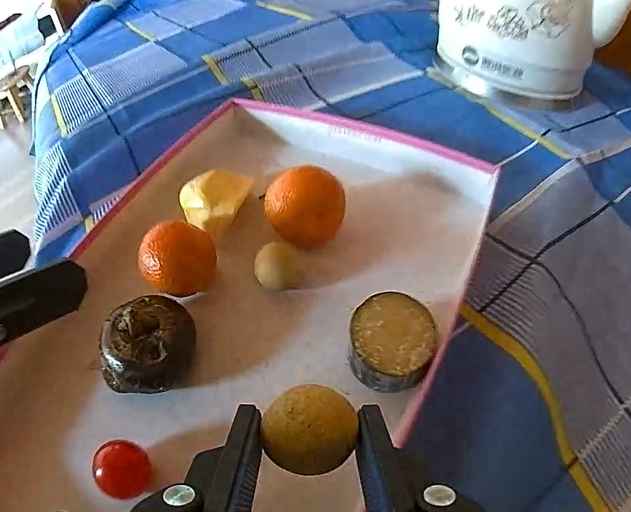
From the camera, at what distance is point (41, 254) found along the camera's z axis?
24.6 cm

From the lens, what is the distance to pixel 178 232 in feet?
0.620

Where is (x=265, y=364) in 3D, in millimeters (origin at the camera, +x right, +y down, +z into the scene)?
(-22, 49, 182)

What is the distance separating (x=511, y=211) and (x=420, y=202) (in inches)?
2.25

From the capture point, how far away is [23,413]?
16.8 cm

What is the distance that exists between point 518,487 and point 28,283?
19.5cm

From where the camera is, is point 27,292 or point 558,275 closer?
point 27,292

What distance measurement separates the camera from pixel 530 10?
24.9 centimetres

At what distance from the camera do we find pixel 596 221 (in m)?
0.223

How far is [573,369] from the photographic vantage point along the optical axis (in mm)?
167

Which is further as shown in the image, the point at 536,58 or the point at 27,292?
the point at 536,58

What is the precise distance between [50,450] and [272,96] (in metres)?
0.293

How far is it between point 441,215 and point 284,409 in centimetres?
16.3

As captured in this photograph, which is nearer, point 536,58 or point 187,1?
point 536,58

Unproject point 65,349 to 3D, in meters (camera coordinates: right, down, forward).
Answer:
(-0.136, 0.047, 0.192)

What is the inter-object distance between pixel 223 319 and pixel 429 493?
144 mm

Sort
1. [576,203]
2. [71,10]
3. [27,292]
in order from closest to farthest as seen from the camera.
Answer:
[27,292] → [576,203] → [71,10]

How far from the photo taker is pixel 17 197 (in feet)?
3.930

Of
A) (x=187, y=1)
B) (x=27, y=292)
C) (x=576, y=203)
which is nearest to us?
(x=27, y=292)

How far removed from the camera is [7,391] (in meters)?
0.167

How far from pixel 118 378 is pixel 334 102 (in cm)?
26.1

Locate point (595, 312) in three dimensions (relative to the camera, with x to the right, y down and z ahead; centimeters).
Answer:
(15.3, 2.6, 18.7)

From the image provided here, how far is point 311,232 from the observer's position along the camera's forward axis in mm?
205
